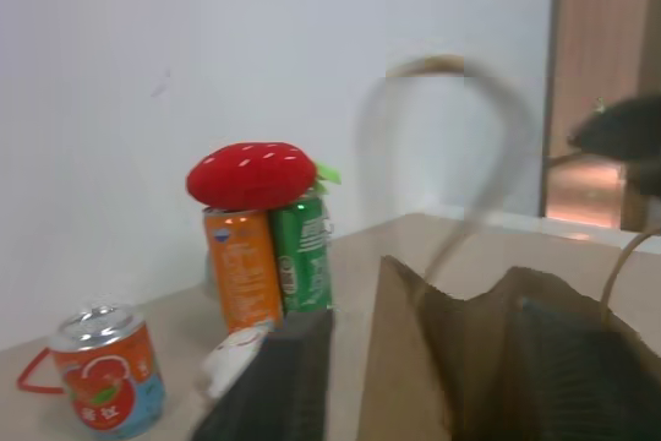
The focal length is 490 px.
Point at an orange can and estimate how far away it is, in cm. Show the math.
Pixel: (236, 234)
Edges: (214, 271), (274, 261)
Apparent size = √((274 - 214)² + (271 - 261)²) = 61 px
True size ≈ 5.6 cm
Depth = focal length · true size / apparent size = 490 · 5.6 / 61 = 45.0 cm
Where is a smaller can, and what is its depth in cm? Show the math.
Pixel: (100, 347)
Edges: (89, 310), (130, 436)
Apparent size = √((130 - 89)² + (436 - 310)²) = 133 px
True size ≈ 10.4 cm
Depth = focal length · true size / apparent size = 490 · 10.4 / 133 = 38.3 cm
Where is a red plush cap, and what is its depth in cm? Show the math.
Pixel: (253, 175)
Edges: (189, 176), (315, 176)
Apparent size = 315 - 189 = 126 px
True size ≈ 10.8 cm
Depth = focal length · true size / apparent size = 490 · 10.8 / 126 = 42.0 cm
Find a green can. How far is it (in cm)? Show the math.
Pixel: (300, 232)
Edges: (277, 255), (326, 248)
Apparent size = √((326 - 277)² + (255 - 248)²) = 49 px
True size ≈ 4.9 cm
Depth = focal length · true size / apparent size = 490 · 4.9 / 49 = 49.0 cm
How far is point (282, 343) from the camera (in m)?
0.079
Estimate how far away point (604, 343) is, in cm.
7.9
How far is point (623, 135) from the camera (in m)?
0.212
